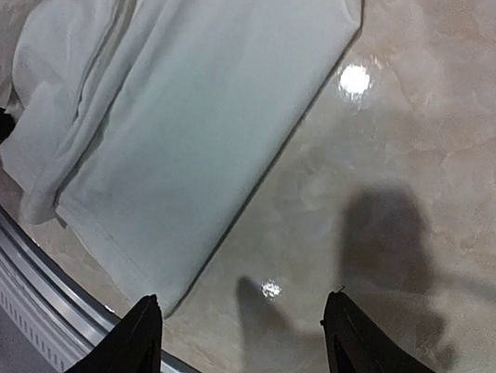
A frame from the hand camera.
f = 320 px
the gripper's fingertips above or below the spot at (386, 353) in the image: above
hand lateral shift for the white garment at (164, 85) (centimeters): 4.4 left
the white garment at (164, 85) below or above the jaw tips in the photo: above
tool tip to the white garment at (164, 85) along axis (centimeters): 11.7
